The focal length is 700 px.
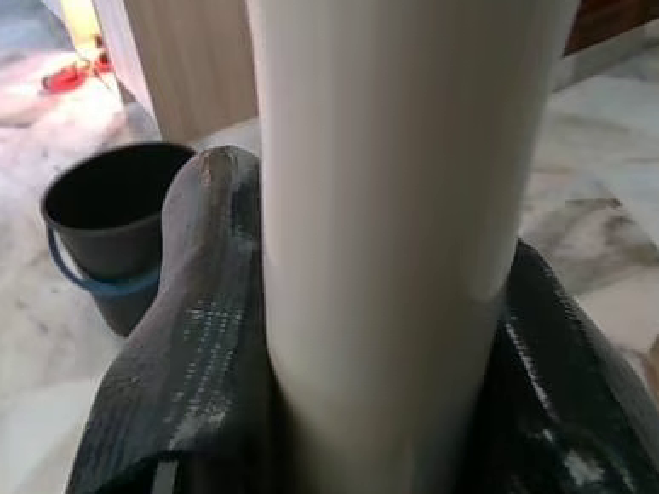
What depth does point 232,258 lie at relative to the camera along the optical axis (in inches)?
2.77

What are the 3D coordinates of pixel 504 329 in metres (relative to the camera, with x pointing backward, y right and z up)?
(-0.065, 0.016, -0.007)

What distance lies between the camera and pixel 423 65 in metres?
0.063

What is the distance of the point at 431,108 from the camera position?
66 mm

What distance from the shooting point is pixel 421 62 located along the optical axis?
63 millimetres

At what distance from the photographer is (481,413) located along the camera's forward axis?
66mm

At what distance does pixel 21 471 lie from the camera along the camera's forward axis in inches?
40.50

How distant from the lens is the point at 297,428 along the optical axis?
6.5cm

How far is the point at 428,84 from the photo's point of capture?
64mm

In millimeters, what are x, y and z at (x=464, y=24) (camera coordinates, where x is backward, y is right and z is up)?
(-61, 12, 20)

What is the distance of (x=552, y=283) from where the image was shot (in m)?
0.072

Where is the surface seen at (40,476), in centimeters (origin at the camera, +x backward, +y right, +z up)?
(-101.6, -42.0, -33.1)
